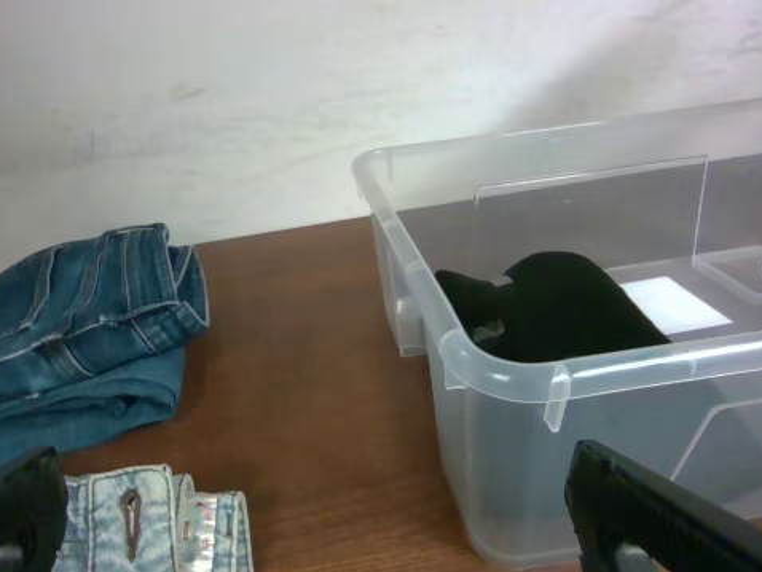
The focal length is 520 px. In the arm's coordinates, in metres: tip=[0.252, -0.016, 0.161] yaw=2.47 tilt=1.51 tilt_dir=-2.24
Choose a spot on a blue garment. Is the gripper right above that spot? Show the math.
Blue garment: pixel (51, 372)
Spot straight below the gripper: below the picture
Gap right in the picture ~ -0.192 m
Gap up in the picture ~ 0.203 m
Picture right, in the arm's axes = (cos(yaw), sin(yaw)) = (cos(2.47), sin(2.47)) = (-0.783, 0.622)
Picture up, in the arm's axes = (-sin(yaw), cos(yaw)) = (-0.622, -0.783)
Move = gap right * picture right + gap up * picture up = -0.192 * (-0.783, 0.622) + 0.203 * (-0.622, -0.783) = (0.024, -0.278) m
Goal = tip + move = (0.252, -0.016) + (0.024, -0.278) = (0.276, -0.294) m
Distance to move = sqrt(0.024**2 + (-0.278)**2) = 0.279 m
Lined up (within 0.02 m)? 0.279 >= 0.02, so no
